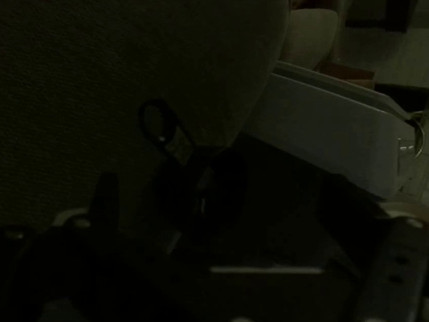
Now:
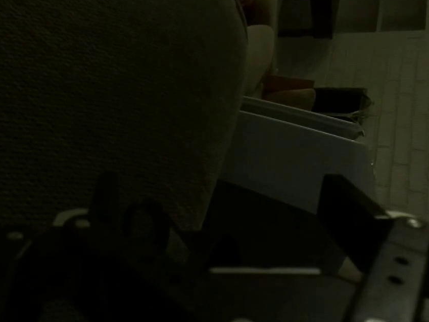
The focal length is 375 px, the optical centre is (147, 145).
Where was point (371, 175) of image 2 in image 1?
[391, 144]
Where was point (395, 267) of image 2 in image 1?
on the gripper
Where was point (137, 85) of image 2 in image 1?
[176, 22]
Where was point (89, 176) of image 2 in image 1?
[129, 85]
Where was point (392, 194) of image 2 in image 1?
out of view
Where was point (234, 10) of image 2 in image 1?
out of view
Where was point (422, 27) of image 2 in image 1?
out of view
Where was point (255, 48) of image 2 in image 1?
[313, 32]
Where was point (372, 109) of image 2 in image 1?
out of view
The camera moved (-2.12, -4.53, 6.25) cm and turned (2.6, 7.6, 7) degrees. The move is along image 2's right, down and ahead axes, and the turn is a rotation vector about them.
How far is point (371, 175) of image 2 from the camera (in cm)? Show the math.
Match in image 1: (391, 144)
Lens distortion: small
Without the rotation = (391, 144) rotated by (-2.6, -7.6, -7) degrees = (325, 136)
Parallax in x = 325 - 371 = -46 px
Pixels from centre = 325 - 147 = 178 px
Depth = (focal length * move right - pixels from centre * move ahead) / parallax = (375 * (-2.12) - 178 * 6.25) / (-46) = (-795 - 1112.5) / (-46) = -1907.5 / (-46) = 41.5 cm
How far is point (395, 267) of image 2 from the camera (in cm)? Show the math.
Match in image 1: it moves with the camera, so can't triangulate
Depth: about 8.8 cm
